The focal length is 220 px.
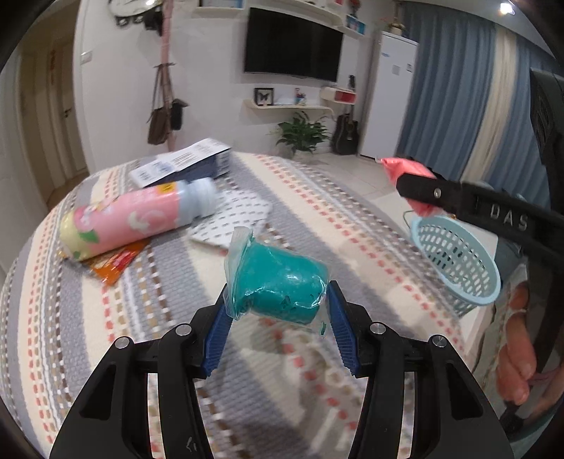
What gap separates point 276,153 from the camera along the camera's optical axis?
208.6 cm

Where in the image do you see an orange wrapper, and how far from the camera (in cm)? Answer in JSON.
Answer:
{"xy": [116, 263], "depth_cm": 15.8}

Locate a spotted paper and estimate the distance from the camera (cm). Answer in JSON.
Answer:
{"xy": [233, 219], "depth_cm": 20.6}

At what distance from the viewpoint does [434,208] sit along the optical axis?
4.82 inches

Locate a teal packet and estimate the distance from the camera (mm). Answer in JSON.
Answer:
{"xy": [279, 282], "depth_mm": 105}

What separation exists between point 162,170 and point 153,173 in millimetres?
12

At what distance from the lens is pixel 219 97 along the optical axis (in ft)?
4.736

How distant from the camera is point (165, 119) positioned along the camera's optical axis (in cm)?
107.4

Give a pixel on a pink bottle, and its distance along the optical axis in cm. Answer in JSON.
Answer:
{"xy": [138, 219], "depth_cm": 16.1}

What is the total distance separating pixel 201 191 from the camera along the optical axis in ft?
0.646

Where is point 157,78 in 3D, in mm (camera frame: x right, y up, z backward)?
(-784, 972, -921)

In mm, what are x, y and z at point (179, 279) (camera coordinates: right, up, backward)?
(-87, -39, -166)

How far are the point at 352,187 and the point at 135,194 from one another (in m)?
1.902

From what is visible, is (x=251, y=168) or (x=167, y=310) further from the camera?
(x=251, y=168)

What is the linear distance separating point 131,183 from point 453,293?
0.539 meters

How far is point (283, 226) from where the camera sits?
22.8 cm

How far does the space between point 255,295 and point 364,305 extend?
11.0 cm

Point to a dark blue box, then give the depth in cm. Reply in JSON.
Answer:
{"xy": [192, 169], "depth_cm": 24.2}

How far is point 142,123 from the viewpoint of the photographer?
3.944ft

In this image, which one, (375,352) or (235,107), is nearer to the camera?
(375,352)

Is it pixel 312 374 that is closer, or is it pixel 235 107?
pixel 312 374

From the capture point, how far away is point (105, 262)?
153mm
